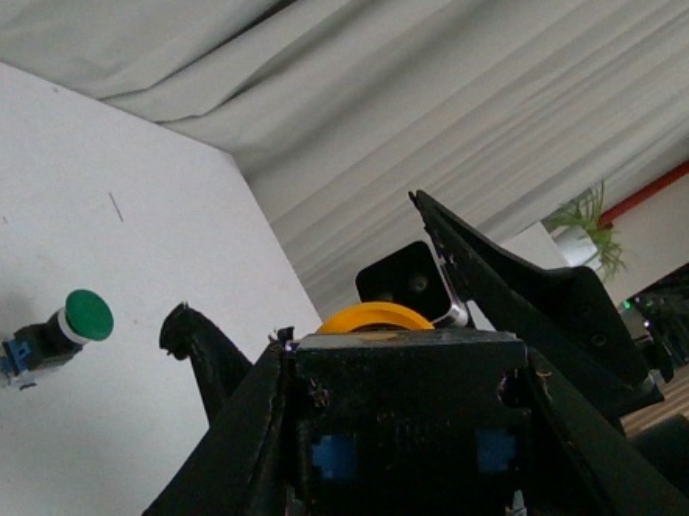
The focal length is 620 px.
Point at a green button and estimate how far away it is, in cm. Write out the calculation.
Location: (88, 314)
Edges: (68, 296), (108, 335)
Size in pixels = √((108 − 68)² + (335 − 296)²) = 56 px
Real size ≈ 3.6 cm
Depth = focal length × real size / size in pixels = 620 × 3.6 / 56 = 39.9 cm
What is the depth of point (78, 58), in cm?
65.6
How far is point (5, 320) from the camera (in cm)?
43.7
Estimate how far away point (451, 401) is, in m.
0.085
